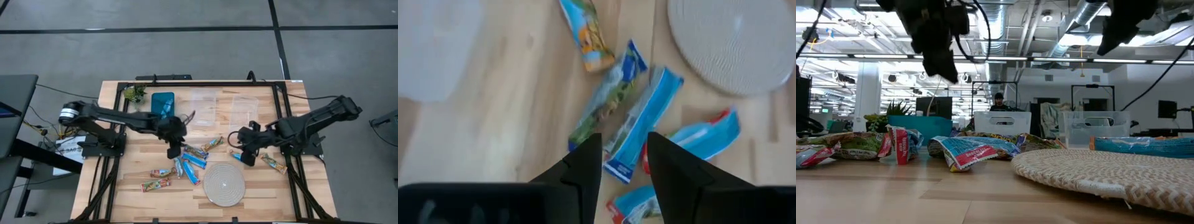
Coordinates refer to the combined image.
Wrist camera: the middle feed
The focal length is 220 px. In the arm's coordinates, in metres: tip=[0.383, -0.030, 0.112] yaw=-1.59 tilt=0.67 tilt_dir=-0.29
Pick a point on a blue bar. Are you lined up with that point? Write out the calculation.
Blue bar: at (644, 122)
Where the gripper would land if lowered vertically: (592, 156)
Error right in the picture ≈ 0.048 m
Error up in the picture ≈ 0.034 m
Picture right, in the arm's axes = (cos(yaw), sin(yaw)) = (cos(-1.59), sin(-1.59)) = (-0.019, -1.000)
Picture up, in the arm's axes = (-sin(yaw), cos(yaw)) = (1.000, -0.019)
Move = error right × picture right + error up × picture up = 0.048 × (-0.019, -1.000) + 0.034 × (1.000, -0.019) = (0.033, -0.049) m
Target = tip + move = (0.383, -0.030) + (0.033, -0.049) = (0.416, -0.079) m
Length of the move = √(0.033² + (-0.049)²) = 0.059 m
Lined up (within 0.02 m)? 0.059 ≥ 0.02, so no
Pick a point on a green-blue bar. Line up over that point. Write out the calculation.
Green-blue bar: at (606, 108)
Where the gripper would land if lowered vertically: (592, 156)
Error right in the picture ≈ 0.008 m
Error up in the picture ≈ 0.044 m
Picture right, in the arm's axes = (cos(yaw), sin(yaw)) = (cos(-1.59), sin(-1.59)) = (-0.019, -1.000)
Picture up, in the arm's axes = (-sin(yaw), cos(yaw)) = (1.000, -0.019)
Move = error right × picture right + error up × picture up = 0.008 × (-0.019, -1.000) + 0.044 × (1.000, -0.019) = (0.044, -0.009) m
Target = tip + move = (0.383, -0.030) + (0.044, -0.009) = (0.427, -0.039) m
Length of the move = √(0.044² + (-0.009)²) = 0.045 m
Lined up before moving (within 0.02 m)? 0.045 ≥ 0.02, so no
